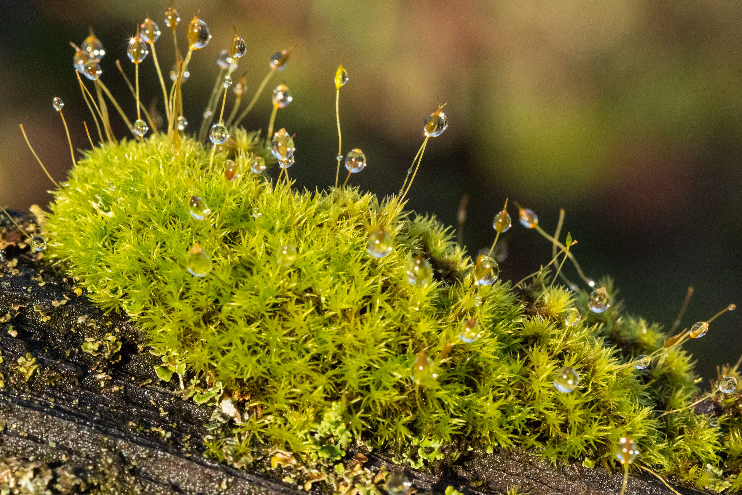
Looking at this picture, how long is the green moss clump seen at (356, 322)?
A) 30 millimeters B) 42 millimeters C) 21 millimeters D) 60 millimeters
D)
